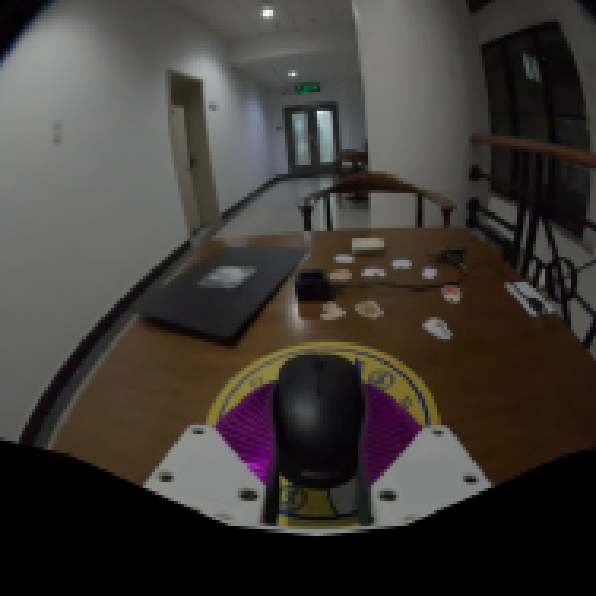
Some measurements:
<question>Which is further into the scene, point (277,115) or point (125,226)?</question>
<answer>Point (277,115) is further.</answer>
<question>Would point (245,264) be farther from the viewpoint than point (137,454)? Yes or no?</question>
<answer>yes</answer>
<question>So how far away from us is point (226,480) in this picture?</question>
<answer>Approximately 7.2 cm.</answer>
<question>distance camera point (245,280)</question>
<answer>48.3 cm.</answer>
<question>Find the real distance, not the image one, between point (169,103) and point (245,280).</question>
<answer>About 288.2 cm, straight-line.</answer>
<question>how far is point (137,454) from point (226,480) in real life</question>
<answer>Best guess: 22.0 cm.</answer>
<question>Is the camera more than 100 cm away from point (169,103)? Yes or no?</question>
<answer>yes</answer>
